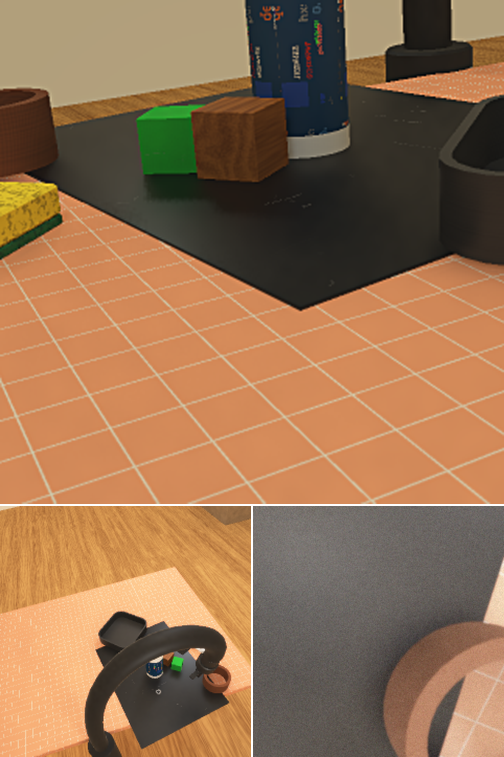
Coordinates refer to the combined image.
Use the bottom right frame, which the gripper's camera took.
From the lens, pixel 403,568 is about 232 millimetres away.
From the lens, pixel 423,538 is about 232 millimetres away.
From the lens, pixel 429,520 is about 231 millimetres away.
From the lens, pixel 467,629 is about 224 millimetres away.
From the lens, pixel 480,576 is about 241 millimetres away.
